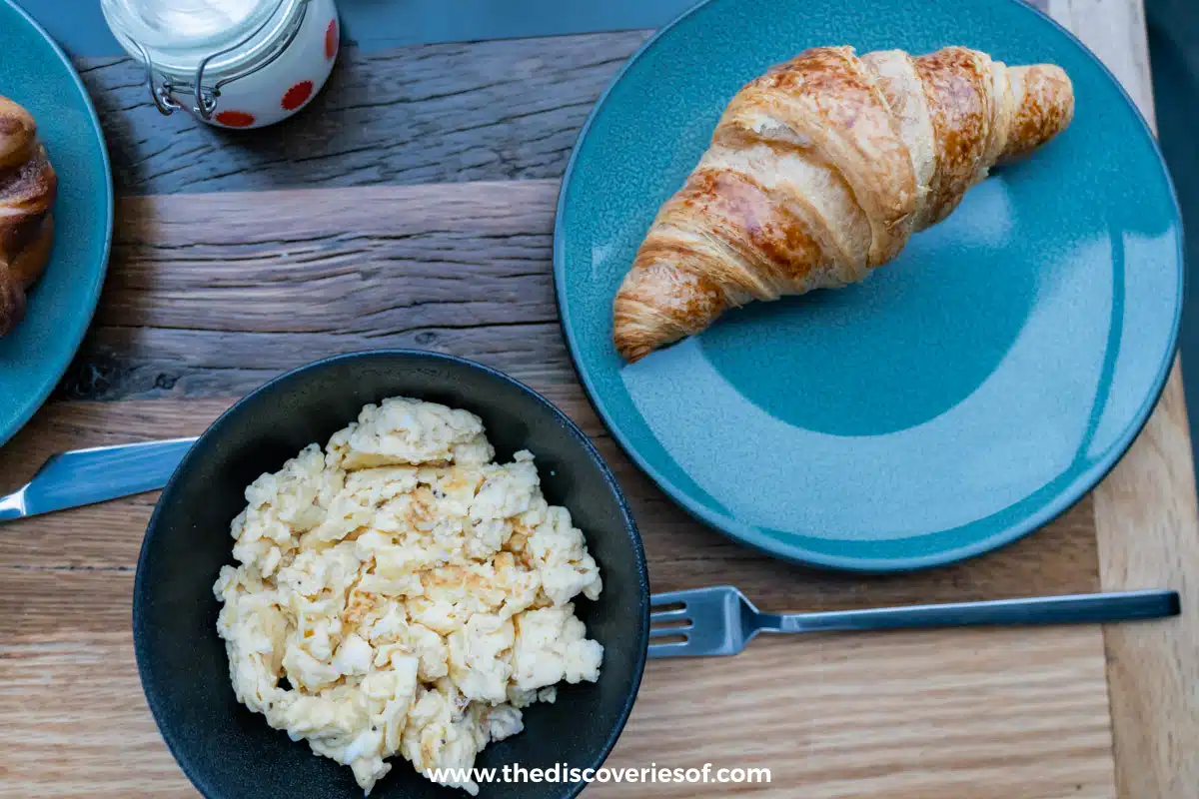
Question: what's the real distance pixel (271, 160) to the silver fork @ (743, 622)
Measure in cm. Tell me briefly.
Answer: About 23.2 cm apart.

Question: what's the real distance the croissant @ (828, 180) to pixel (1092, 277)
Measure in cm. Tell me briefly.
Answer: About 10.1 cm apart.

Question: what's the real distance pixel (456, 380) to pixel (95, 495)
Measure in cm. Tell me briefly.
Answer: About 14.2 cm apart.

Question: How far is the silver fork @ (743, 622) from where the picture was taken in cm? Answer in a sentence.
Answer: Its depth is about 46.7 cm.

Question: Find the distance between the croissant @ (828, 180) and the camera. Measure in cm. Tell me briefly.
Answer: About 45.0 cm from the camera.

